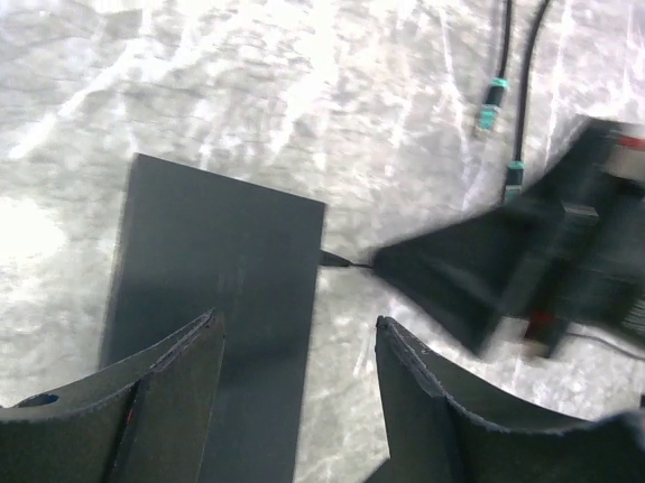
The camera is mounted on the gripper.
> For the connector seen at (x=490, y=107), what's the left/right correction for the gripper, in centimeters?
13.5 centimeters right
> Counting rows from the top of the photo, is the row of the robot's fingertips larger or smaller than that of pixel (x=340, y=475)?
smaller
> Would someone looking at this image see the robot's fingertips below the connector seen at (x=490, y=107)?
yes
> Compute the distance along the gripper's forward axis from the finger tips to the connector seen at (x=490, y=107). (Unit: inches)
approx. 8.9 inches
